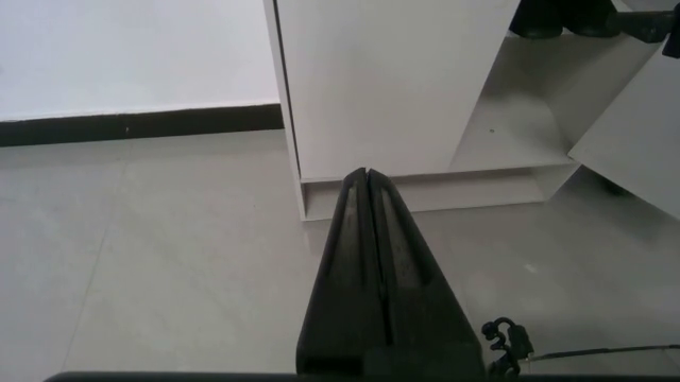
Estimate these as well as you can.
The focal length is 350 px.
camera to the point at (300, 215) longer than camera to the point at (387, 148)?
yes

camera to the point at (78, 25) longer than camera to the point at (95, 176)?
no

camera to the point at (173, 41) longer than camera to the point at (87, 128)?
no

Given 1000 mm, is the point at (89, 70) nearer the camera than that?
yes

